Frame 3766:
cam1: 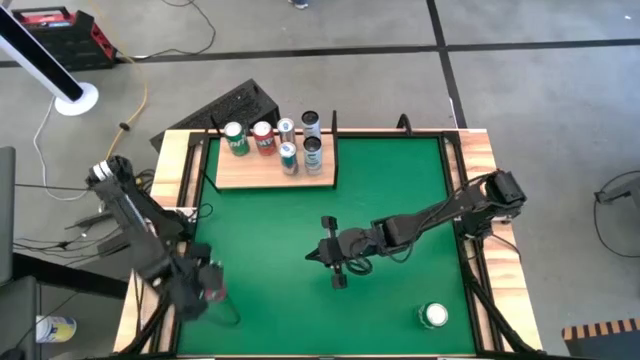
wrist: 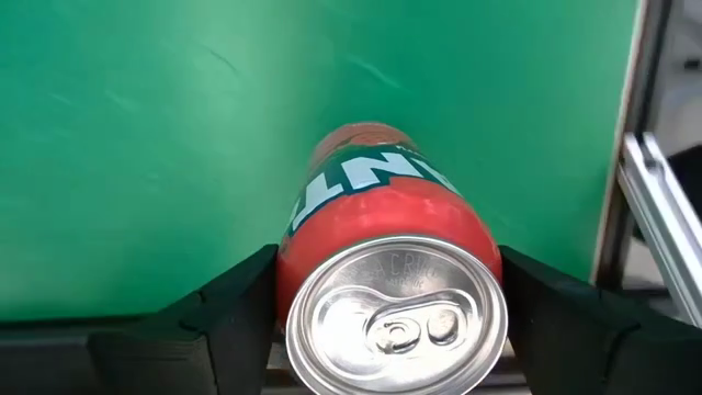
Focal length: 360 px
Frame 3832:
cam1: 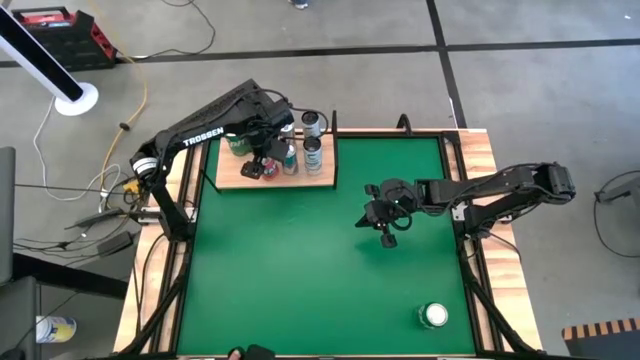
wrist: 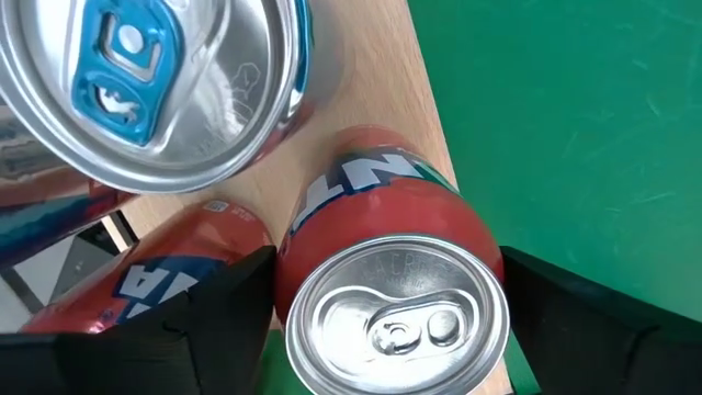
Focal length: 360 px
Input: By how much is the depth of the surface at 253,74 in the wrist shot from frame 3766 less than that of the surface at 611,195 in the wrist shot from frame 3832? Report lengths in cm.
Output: 3 centimeters
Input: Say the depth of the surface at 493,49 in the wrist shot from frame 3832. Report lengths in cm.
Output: 21 centimeters
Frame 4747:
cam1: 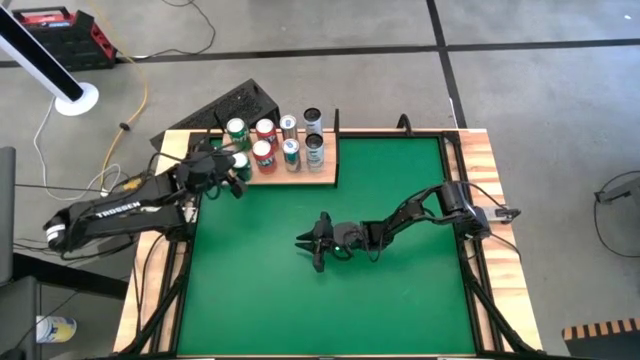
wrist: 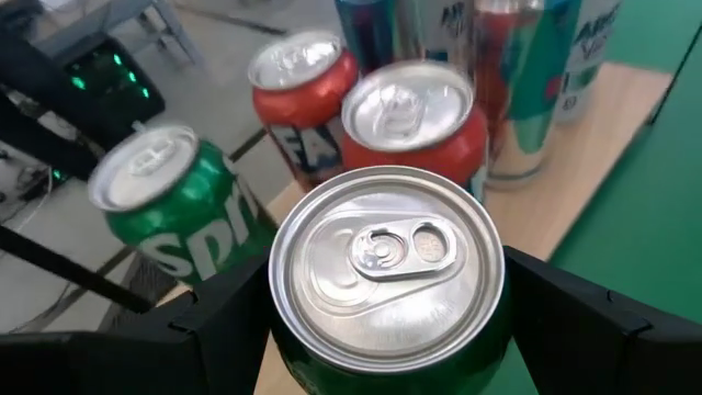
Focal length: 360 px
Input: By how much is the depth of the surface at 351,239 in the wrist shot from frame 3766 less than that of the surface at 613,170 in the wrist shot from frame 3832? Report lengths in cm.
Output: 14 centimeters
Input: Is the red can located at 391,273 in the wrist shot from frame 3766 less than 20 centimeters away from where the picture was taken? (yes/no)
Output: yes
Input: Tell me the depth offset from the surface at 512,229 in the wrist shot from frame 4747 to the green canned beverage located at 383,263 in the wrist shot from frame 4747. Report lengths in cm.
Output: -15 centimeters
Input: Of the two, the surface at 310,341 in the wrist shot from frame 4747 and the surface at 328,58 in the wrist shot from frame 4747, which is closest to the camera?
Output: the surface at 310,341 in the wrist shot from frame 4747
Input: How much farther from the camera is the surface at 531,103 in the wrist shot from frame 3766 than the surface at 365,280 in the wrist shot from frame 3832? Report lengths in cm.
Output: 14 centimeters
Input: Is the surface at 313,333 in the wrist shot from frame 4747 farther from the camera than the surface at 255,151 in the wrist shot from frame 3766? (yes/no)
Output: no
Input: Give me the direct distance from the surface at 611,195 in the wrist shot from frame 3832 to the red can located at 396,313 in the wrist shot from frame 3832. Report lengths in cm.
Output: 22 centimeters
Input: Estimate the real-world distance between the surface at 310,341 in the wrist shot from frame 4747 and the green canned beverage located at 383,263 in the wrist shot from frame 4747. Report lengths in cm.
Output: 2 centimeters
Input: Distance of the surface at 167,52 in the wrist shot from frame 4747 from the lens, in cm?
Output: 296 centimeters
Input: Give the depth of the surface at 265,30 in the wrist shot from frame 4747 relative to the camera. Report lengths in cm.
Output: 279 centimeters
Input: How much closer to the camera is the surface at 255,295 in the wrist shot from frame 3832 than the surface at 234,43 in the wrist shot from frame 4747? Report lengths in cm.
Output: 269 centimeters
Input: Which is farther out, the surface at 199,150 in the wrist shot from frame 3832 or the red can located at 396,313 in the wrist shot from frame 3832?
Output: the red can located at 396,313 in the wrist shot from frame 3832
